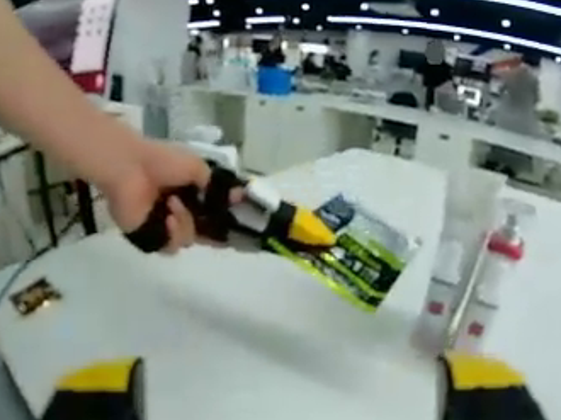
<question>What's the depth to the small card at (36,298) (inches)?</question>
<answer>about 13.8 inches</answer>
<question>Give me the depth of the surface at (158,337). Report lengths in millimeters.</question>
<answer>about 328 millimeters</answer>
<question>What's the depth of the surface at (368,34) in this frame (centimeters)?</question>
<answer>about 501.1 centimeters</answer>
